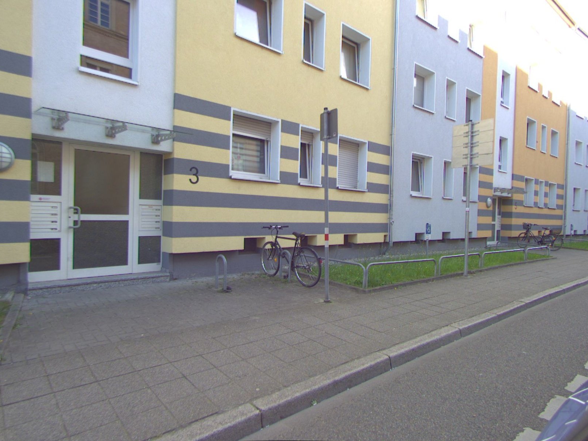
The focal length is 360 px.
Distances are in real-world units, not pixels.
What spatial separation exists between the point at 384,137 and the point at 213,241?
20.4 feet

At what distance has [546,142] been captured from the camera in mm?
19233

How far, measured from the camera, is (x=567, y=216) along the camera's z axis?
2128cm

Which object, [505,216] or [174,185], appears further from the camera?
[505,216]

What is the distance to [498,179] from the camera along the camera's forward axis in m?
15.7

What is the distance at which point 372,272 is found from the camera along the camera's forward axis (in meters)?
7.31

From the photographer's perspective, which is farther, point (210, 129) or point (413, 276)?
point (413, 276)

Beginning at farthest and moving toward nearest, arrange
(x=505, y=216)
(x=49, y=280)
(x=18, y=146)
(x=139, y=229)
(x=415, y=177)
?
(x=505, y=216)
(x=415, y=177)
(x=139, y=229)
(x=49, y=280)
(x=18, y=146)

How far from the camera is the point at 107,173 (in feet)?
25.6

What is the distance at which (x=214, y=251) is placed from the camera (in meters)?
7.25

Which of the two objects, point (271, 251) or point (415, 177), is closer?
point (271, 251)

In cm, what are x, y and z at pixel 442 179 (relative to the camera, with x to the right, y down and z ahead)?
(517, -136, 1280)

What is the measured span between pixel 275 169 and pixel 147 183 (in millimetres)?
2811

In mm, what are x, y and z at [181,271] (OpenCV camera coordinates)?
(-2103, 913, 6781)

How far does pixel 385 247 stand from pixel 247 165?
157 inches

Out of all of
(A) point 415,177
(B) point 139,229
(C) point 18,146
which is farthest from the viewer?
(A) point 415,177

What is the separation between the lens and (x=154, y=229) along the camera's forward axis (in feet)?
22.0

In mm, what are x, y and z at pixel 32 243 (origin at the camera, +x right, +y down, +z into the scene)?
(-3963, 326, 5450)

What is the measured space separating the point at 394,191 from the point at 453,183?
362cm

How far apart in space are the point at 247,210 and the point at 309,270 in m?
1.84

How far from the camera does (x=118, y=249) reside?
20.6 feet

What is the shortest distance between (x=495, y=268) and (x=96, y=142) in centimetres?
952

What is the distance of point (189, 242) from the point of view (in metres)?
6.71
